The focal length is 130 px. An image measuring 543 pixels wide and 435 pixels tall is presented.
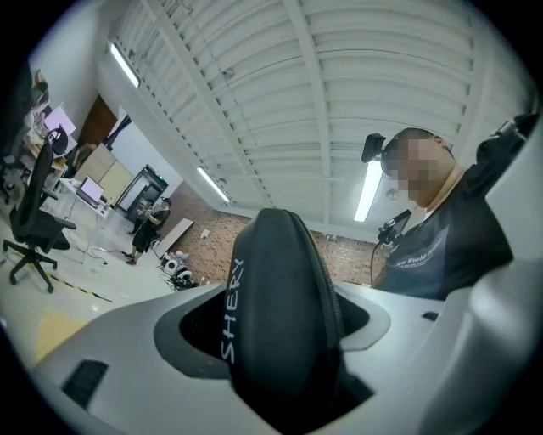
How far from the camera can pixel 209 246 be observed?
349.2cm

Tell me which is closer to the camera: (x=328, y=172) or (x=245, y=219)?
(x=328, y=172)

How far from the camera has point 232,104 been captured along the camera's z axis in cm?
145.4

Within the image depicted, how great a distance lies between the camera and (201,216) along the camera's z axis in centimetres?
442.4

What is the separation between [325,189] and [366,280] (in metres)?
1.747

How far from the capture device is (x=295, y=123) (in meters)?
1.428

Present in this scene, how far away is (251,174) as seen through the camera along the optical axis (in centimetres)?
250.9

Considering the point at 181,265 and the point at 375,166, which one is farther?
the point at 181,265

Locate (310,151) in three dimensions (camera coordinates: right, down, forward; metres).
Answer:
(0.549, -0.965, 1.699)

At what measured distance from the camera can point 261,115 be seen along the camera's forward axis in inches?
58.23

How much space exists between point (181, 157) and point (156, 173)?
16.854 ft

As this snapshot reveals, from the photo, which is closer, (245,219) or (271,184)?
(271,184)

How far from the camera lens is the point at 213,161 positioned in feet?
8.933

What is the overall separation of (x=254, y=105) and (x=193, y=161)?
2.249 m

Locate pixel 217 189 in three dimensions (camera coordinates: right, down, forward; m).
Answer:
(-1.331, -0.708, 2.944)

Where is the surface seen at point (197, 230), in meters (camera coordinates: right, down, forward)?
(-2.596, 0.437, 4.061)

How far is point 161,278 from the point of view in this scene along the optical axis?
7.418 feet

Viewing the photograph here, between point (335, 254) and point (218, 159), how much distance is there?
3.159 m

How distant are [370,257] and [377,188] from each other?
1.426m

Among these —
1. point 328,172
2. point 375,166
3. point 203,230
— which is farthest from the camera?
point 203,230

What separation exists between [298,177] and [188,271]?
361.9 cm

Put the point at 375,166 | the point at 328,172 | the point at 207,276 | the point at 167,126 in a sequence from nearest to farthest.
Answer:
1. the point at 375,166
2. the point at 328,172
3. the point at 167,126
4. the point at 207,276

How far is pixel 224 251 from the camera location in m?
3.236
